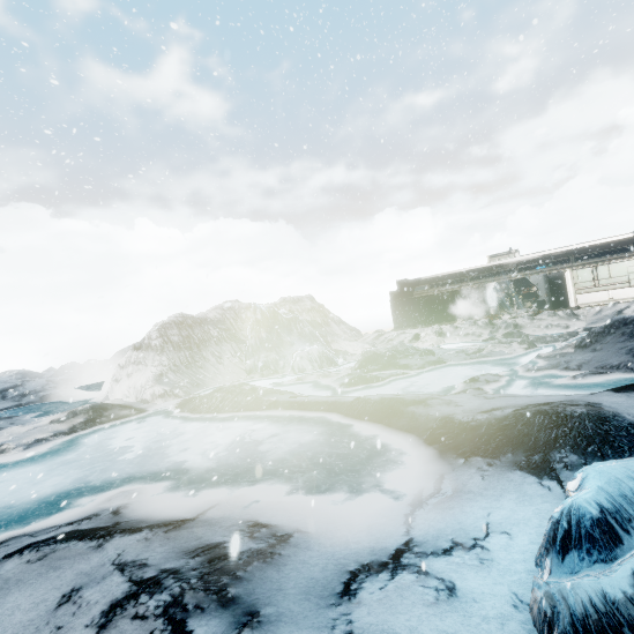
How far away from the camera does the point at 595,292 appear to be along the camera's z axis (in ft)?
85.5

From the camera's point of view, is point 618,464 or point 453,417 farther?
point 453,417

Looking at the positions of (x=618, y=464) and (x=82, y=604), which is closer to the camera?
(x=82, y=604)

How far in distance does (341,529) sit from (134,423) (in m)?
13.5

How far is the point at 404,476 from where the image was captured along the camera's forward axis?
6.85 meters

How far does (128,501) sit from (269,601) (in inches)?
196

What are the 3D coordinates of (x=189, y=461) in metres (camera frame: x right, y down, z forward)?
(-3.53, 4.04, 10.07)

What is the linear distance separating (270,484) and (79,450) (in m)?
9.22

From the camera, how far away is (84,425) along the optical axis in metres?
15.4

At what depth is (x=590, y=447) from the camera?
5.79m

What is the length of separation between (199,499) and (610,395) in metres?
8.84

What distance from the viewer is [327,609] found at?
3.53 meters

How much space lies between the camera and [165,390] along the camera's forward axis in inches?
772

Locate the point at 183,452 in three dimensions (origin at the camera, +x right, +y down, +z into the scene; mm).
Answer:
(-4082, 4148, 11031)

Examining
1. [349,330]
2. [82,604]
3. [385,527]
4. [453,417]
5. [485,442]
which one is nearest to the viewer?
[82,604]

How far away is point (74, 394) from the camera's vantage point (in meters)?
29.0

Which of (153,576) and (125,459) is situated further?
(125,459)

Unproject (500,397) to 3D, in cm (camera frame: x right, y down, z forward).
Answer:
(477, 215, 973)

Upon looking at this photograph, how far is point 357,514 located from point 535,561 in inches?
99.5

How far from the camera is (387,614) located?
3.33m

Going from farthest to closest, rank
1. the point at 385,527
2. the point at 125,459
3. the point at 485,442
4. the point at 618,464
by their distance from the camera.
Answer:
1. the point at 125,459
2. the point at 485,442
3. the point at 385,527
4. the point at 618,464

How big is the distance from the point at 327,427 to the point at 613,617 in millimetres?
8419

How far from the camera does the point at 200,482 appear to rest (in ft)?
27.1
